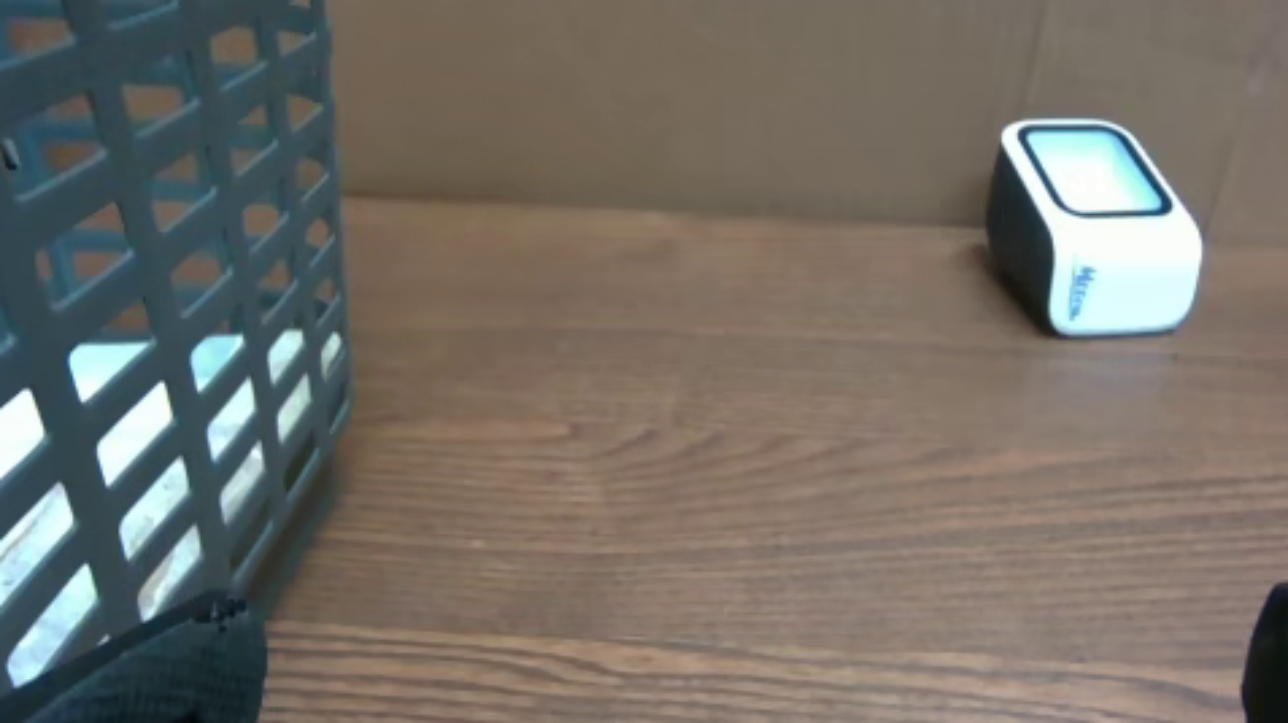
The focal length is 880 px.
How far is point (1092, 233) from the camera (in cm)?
46.8
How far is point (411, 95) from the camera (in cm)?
59.4
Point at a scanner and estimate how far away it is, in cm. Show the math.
Pixel: (1097, 230)
Edges: (986, 227), (1197, 227)
Apparent size = 1197 − 986 = 211 px
Real size ≈ 11.8 cm
Depth = focal length × real size / apparent size = 880 × 11.8 / 211 = 49.2 cm
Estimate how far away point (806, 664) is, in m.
0.30
